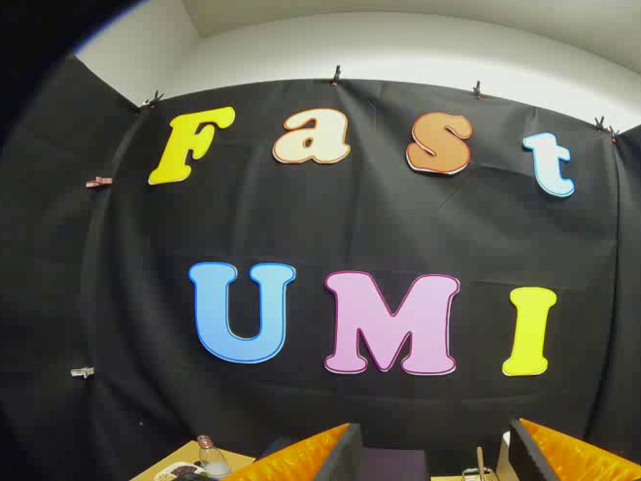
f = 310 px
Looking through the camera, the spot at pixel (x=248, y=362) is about 81.6 cm away.
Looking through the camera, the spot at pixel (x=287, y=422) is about 76.5 cm away.
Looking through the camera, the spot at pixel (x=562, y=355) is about 63.9 cm away.
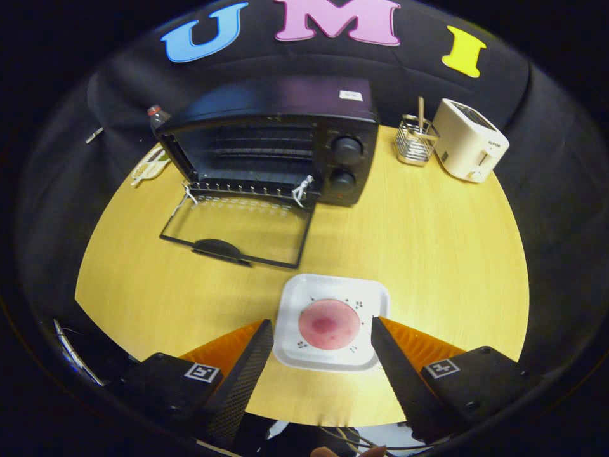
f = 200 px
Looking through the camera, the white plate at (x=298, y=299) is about 28.1 cm away.
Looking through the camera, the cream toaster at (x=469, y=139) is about 29.3 cm away.
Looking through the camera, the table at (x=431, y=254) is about 30.2 cm away.
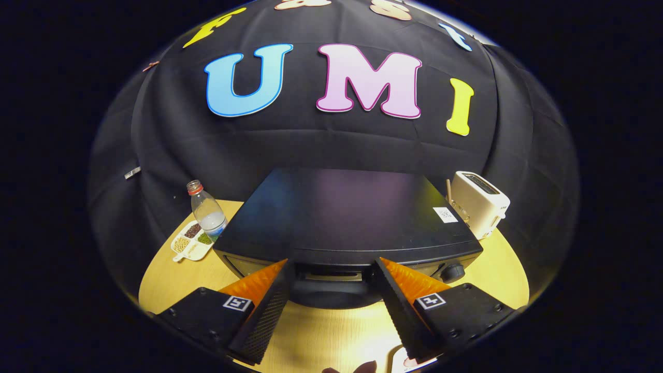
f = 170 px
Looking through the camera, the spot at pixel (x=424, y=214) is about 21.3 cm away.
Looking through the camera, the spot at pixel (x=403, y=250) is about 15.5 cm away.
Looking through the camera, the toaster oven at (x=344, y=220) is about 20.1 cm away.
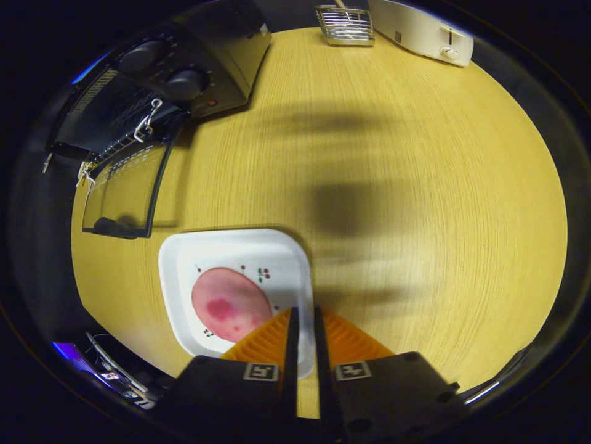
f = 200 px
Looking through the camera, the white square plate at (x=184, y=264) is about 17.1 cm away.
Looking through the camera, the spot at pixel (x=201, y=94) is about 14.2 cm away.
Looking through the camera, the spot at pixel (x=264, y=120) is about 18.2 cm away.
